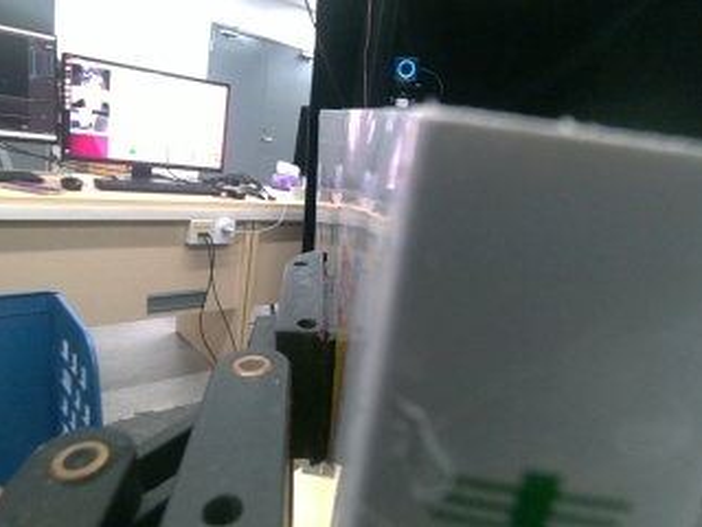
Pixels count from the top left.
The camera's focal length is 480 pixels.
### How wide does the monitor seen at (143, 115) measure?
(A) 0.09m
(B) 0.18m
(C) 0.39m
(C) 0.39m

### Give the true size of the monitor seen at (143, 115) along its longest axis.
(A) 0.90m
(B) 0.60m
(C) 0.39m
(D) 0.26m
(B) 0.60m

